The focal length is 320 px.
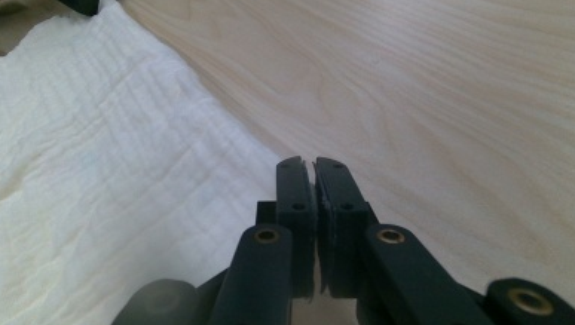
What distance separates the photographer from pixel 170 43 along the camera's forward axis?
0.711 feet

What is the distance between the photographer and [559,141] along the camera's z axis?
0.423 ft

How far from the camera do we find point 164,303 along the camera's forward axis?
0.06 meters

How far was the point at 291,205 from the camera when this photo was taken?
78mm

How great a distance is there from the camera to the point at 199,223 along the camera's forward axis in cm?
13.6

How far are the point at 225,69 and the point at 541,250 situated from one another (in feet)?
0.56

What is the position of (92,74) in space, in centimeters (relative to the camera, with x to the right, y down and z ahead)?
(-13.1, -5.9, 21.4)

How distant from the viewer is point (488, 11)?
0.18 meters

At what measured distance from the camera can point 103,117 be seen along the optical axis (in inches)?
7.36

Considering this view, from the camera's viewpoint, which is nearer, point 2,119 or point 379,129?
point 379,129

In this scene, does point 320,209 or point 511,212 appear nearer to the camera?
point 320,209

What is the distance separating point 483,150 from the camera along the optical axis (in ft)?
0.43

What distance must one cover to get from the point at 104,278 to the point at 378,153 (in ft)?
0.41

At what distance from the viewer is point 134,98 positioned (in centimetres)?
19.1

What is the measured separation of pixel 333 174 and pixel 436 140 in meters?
0.07

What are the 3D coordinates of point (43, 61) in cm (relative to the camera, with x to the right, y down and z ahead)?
(-18.3, -7.6, 23.6)

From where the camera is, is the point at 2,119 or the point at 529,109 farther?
the point at 2,119

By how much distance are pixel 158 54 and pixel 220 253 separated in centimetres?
15.4

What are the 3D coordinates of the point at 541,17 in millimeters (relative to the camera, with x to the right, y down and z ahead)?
(130, -75, 168)

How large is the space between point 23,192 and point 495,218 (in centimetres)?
22.0

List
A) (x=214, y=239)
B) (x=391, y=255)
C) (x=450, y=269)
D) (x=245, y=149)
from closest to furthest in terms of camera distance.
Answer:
(x=391, y=255) < (x=450, y=269) < (x=214, y=239) < (x=245, y=149)

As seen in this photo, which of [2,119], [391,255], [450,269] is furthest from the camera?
[2,119]
